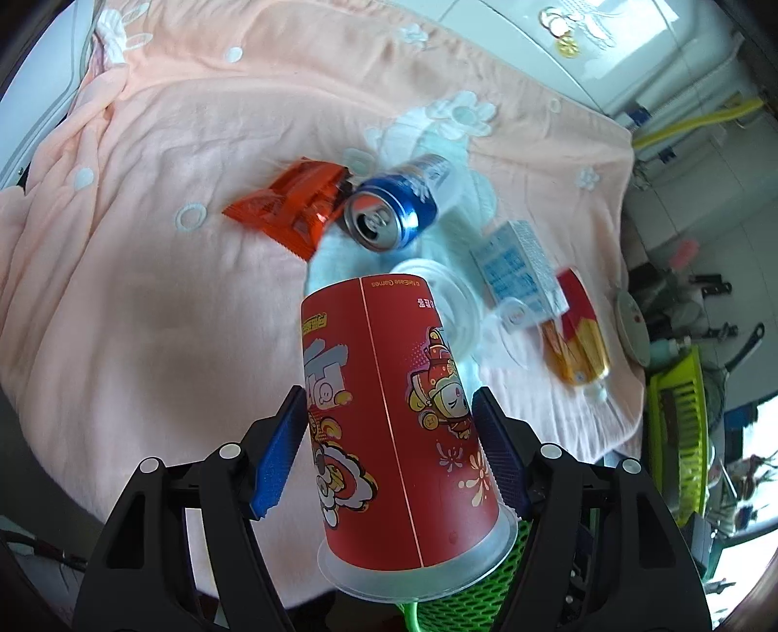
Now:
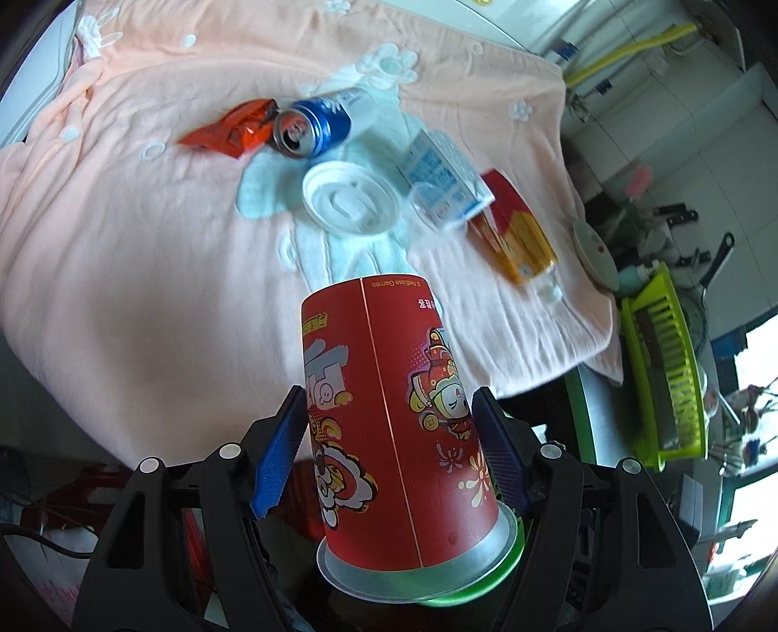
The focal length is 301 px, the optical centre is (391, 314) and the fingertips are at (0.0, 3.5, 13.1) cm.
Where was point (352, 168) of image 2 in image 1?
[432, 266]
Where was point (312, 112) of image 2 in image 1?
[396, 198]
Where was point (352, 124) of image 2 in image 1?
[437, 212]
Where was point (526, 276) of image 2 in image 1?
[579, 382]
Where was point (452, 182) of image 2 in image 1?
[533, 290]
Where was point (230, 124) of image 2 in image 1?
[295, 204]
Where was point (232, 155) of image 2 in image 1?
[300, 254]
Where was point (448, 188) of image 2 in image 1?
[526, 295]
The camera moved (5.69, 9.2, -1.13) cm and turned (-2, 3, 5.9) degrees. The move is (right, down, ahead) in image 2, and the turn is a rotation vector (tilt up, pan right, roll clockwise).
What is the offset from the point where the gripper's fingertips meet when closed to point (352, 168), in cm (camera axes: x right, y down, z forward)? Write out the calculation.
Match in image 1: (432, 266)
Lens distortion: too large to triangulate
Depth by eye ≈ 27.9 cm
Right of the camera ≈ -4.0 cm
Down from the camera ≈ -14.8 cm
From the fingertips = (right, down, depth) - fingertips = (-4.0, -14.8, 27.9) - (0.0, 3.5, 13.1) = (-4.0, -18.3, 14.8) cm
Between the fingers? no
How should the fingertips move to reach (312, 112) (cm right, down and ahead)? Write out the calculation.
Match in image 1: (396, 198)
Lens distortion: too large to triangulate
Depth by eye ≈ 21.9 cm
Right of the camera ≈ -7.1 cm
Down from the camera ≈ -18.2 cm
From the fingertips = (right, down, depth) - fingertips = (-7.1, -18.2, 21.9) - (0.0, 3.5, 13.1) = (-7.1, -21.7, 8.8) cm
Between the fingers? no
